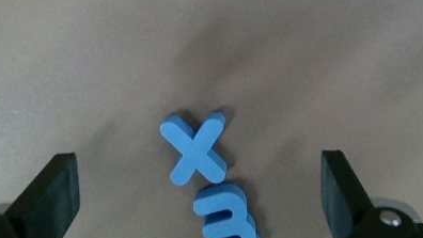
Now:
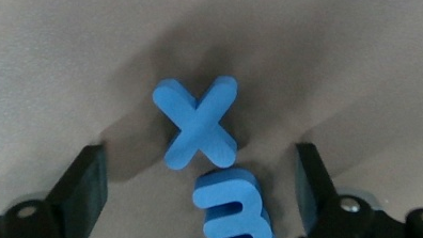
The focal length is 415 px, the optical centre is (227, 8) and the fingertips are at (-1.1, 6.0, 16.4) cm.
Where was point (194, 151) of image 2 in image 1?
[192, 171]
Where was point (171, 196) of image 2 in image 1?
[177, 206]
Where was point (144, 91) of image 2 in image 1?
[153, 124]
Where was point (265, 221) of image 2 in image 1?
[250, 225]
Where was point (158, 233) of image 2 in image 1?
[168, 235]
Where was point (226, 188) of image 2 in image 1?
[219, 199]
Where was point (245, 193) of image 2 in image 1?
[233, 203]
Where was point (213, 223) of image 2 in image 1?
[209, 227]
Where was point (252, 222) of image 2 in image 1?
[240, 226]
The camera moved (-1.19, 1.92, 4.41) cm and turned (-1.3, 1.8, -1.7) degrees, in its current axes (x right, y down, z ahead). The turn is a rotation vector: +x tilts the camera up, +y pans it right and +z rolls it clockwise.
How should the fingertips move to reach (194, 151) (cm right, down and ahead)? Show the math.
Same point in image 1: (192, 171)
Lens distortion: small
With the camera's turn undone = (192, 171) rotated by (1.3, -1.8, 1.7) degrees = (175, 159)
Disparity in x = 175 - 194 = -19 px
Pixels from centre = 175 - 227 = -52 px
Depth = (focal length * move right - pixels from centre * move ahead) / disparity = (415 * (-1.19) - (-52) * 4.41) / (-19) = (-493.85 - (-229.32)) / (-19) = -264.53 / (-19) = 13.9 cm
Right of the camera = (x - centre x) * depth / focal length = (194 - 227) * 13.9 / 415 = -1.1 cm
Down from the camera = (y - centre y) * depth / focal length = (151 - 8) * 13.9 / 415 = 4.8 cm
From the fingertips = (right, down, depth) - fingertips = (-1.1, 4.8, 13.9) - (-1.1, 6.0, 16.4) = (0.0, -1.2, -2.5) cm
Between the fingers? maybe
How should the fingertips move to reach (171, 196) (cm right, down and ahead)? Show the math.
Same point in image 1: (177, 206)
Lens distortion: small
With the camera's turn undone = (177, 206) rotated by (1.3, -1.8, 1.7) degrees = (159, 194)
Disparity in x = 159 - 171 = -12 px
Pixels from centre = 159 - 227 = -68 px
Depth = (focal length * move right - pixels from centre * move ahead) / disparity = (415 * (-1.19) - (-68) * 4.41) / (-12) = (-493.85 - (-299.88)) / (-12) = -193.97 / (-12) = 16.2 cm
Right of the camera = (x - centre x) * depth / focal length = (171 - 227) * 16.2 / 415 = -2.2 cm
Down from the camera = (y - centre y) * depth / focal length = (196 - 8) * 16.2 / 415 = 7.3 cm
From the fingertips = (right, down, depth) - fingertips = (-2.2, 7.3, 16.2) - (-1.1, 6.0, 16.4) = (-1.1, 1.3, -0.2) cm
Between the fingers? maybe
